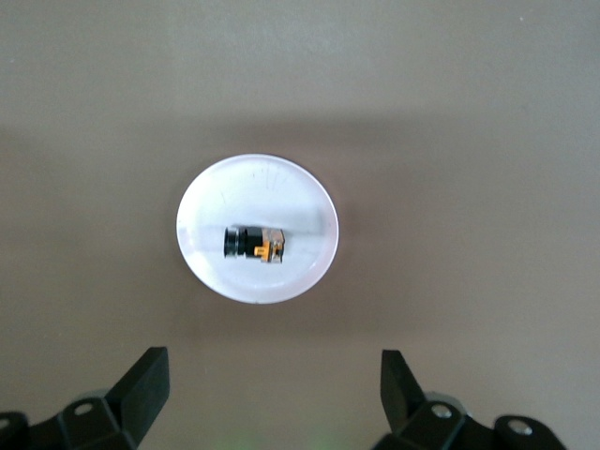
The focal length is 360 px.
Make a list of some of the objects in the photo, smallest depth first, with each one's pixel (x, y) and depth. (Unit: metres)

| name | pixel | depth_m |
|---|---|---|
| black cylindrical electronic component | [265, 244] | 0.402 |
| white round plate | [268, 190] | 0.413 |

